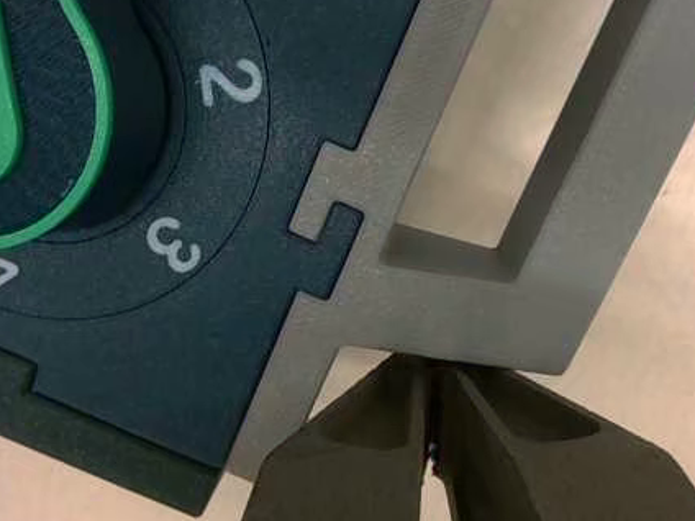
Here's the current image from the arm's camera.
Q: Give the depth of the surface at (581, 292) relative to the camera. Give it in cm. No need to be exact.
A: ~11 cm
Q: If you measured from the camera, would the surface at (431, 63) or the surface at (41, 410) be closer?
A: the surface at (431, 63)
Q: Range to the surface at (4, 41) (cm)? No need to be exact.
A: ~10 cm
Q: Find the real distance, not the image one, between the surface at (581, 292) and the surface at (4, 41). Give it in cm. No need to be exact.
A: ~9 cm
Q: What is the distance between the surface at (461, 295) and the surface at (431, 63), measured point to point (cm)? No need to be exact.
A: ~4 cm
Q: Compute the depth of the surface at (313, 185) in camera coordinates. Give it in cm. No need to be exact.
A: ~11 cm
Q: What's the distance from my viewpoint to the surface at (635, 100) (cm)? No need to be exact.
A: ~10 cm
